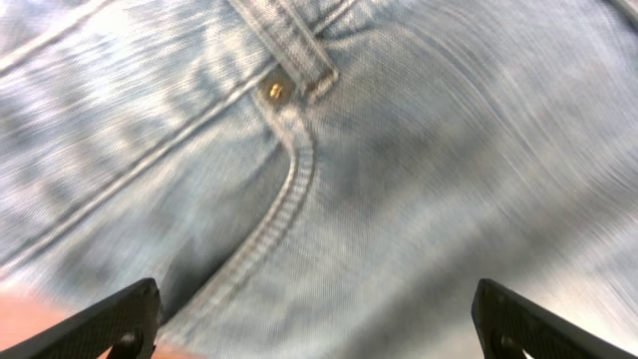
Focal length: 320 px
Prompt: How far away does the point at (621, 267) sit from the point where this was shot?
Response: That's 21.1 cm.

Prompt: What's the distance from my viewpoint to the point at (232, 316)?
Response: It's about 15.2 cm away.

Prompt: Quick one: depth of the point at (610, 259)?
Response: It's about 20.4 cm away.

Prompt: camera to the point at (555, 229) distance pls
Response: It's roughly 17.9 cm from the lens.

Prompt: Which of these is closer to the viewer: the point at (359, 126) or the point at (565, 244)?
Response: The point at (359, 126) sits closer.

